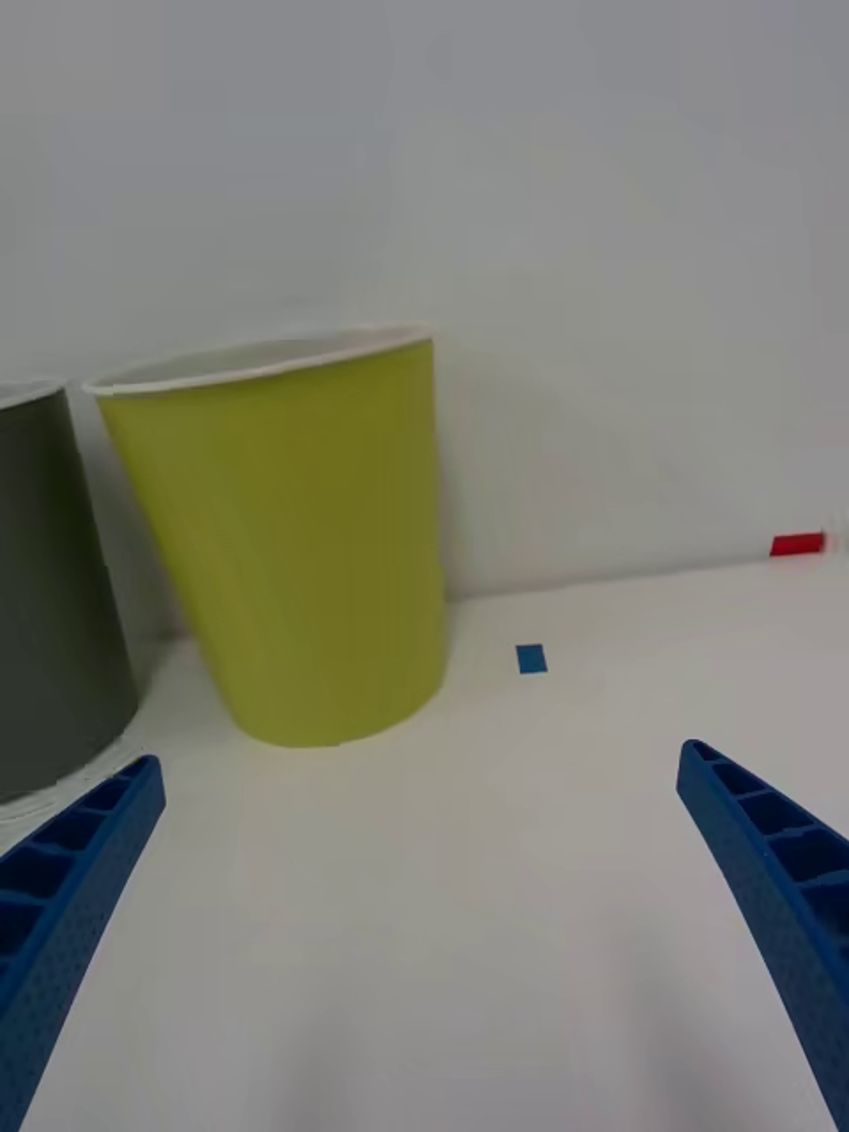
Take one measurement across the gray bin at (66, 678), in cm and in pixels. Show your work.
Physical span: about 22.2 cm
Edges: (68, 418), (68, 772)
Span in pixels = 772 - 418 = 354 px
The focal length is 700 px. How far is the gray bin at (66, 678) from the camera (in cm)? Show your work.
Depth = focal length * physical span / span in pixels = 700 * 22.2 / 354 = 43.9 cm
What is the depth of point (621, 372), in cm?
51.2
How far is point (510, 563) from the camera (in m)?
0.582
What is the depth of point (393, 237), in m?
0.461
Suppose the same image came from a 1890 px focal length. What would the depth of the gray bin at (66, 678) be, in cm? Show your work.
Depth = focal length * physical span / span in pixels = 1890 * 22.2 / 354 = 118.5 cm
